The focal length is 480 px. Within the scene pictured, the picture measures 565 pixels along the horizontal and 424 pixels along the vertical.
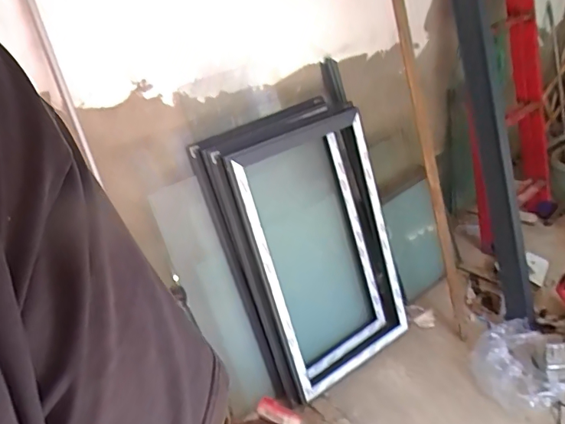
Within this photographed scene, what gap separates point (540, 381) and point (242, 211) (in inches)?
43.61

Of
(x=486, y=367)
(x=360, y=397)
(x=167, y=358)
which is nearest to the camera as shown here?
(x=167, y=358)

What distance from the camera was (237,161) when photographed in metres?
1.413

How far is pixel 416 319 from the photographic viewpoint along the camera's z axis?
6.437 ft

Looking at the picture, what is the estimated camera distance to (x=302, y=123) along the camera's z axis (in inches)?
58.34

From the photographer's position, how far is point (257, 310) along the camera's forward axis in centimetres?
158.7

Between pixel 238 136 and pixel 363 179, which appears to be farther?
pixel 363 179

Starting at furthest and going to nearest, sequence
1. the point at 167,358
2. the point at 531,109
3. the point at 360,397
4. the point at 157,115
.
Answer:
the point at 531,109 > the point at 360,397 > the point at 157,115 > the point at 167,358

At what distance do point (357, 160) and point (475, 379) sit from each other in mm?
858

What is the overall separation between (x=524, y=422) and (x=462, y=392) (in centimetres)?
20.4

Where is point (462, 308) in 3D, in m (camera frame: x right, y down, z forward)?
(0.727, 0.389, 1.959)

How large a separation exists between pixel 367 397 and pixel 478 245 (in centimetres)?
92.2

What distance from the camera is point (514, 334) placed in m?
1.706

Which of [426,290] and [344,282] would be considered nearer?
[344,282]

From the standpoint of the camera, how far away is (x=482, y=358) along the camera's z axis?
1.678 metres

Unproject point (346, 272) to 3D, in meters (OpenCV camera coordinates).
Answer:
(0.239, 0.225, 1.809)

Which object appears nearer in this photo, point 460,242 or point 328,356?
point 328,356

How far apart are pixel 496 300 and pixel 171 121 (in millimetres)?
1414

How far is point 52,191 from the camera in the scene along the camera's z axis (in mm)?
206

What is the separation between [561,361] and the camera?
5.143 feet

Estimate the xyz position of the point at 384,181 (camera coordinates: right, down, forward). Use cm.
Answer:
(46.3, -14.1, 219.1)

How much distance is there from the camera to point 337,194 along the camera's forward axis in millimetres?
1709

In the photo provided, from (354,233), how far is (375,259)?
0.404ft
